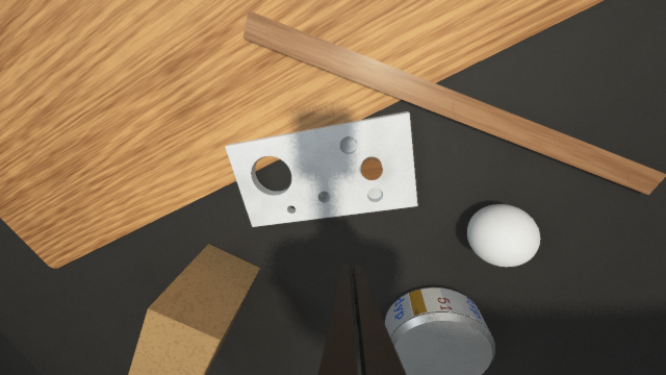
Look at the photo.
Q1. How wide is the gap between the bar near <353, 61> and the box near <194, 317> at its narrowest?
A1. 17.1 cm

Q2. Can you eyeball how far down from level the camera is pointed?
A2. 68°

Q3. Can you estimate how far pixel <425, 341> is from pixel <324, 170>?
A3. 15.7 cm

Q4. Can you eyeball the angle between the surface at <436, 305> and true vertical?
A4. 0°

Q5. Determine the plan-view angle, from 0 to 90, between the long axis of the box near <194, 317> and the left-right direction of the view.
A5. 63°

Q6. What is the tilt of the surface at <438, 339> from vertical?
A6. 90°

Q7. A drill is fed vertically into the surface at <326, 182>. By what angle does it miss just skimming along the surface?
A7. 90°

